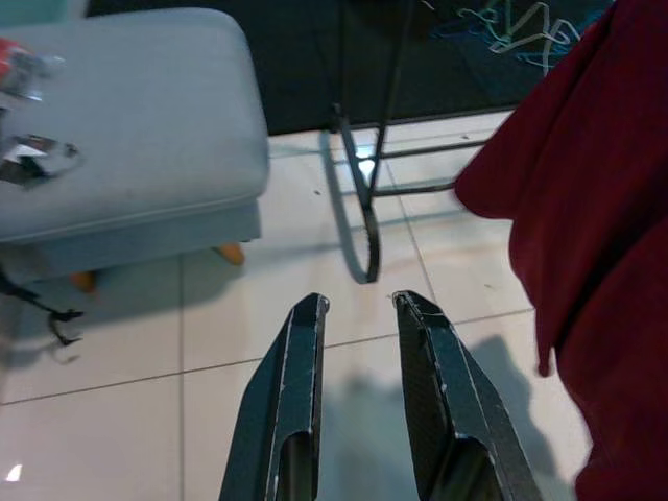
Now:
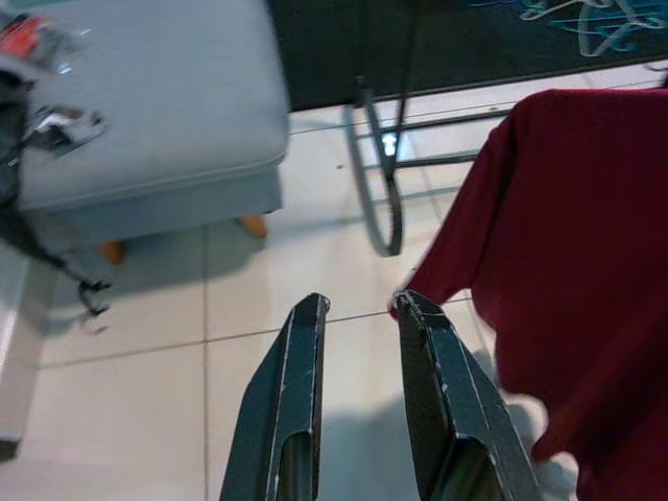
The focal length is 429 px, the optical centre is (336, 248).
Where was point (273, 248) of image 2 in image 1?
[251, 276]
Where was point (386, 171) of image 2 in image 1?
[362, 198]
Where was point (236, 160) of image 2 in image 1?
[215, 193]
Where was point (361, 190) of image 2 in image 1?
[338, 216]
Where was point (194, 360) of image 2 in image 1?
[170, 392]
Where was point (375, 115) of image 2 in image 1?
[352, 142]
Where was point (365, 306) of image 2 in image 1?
[345, 333]
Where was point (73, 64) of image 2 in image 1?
[45, 93]
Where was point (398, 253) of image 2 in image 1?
[375, 280]
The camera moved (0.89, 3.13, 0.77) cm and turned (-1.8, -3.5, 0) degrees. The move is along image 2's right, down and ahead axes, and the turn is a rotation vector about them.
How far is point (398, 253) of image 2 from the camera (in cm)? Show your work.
In image 1: (375, 280)
Lens distortion: small
Corrected for the turn = (375, 280) rotated by (1.8, 3.5, 0) degrees = (402, 267)
Shift in y = 267 − 253 = 14 px
Pixels from centre = 267 − 248 = 19 px
Depth = (focal length × move down − pixels from centre × move ahead) / shift = (429 × 3.13 − 19 × 0.77) / 14 = (1342.77 − 14.63) / 14 = 1328.14 / 14 = 94.9 cm
